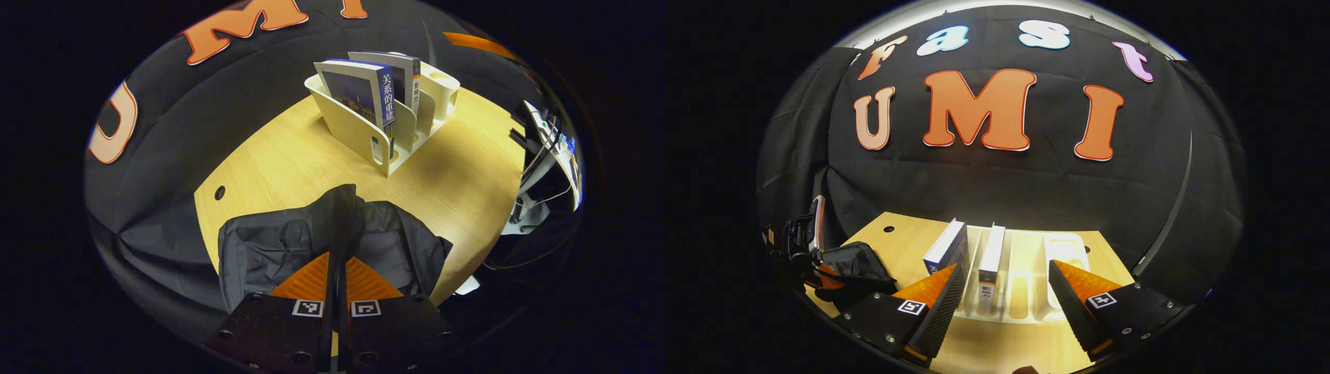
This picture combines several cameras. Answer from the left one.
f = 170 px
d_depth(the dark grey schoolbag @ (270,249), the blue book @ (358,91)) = 0.08 m
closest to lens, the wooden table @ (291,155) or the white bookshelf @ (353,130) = The white bookshelf
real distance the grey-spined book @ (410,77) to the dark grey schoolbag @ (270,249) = 0.48 m
